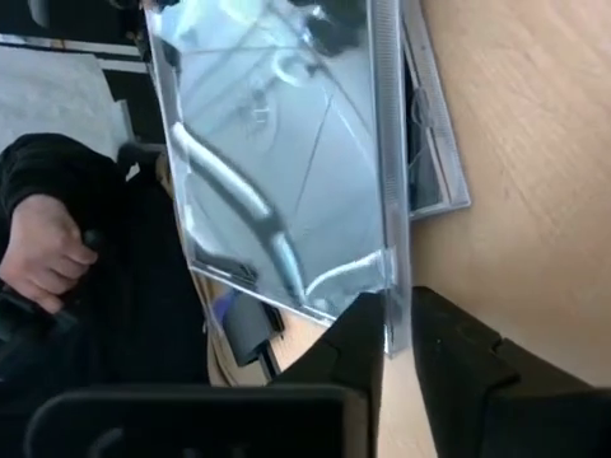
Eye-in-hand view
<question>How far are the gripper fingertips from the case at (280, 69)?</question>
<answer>Straight-line range from the fingertips to the case at (280, 69): 8.4cm.</answer>
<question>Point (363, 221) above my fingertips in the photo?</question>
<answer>Yes.</answer>
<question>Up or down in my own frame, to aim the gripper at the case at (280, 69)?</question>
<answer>In the gripper's own frame, pointing straight at the case at (280, 69) requires the gripper to move up.</answer>
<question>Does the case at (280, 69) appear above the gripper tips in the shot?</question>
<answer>Yes.</answer>
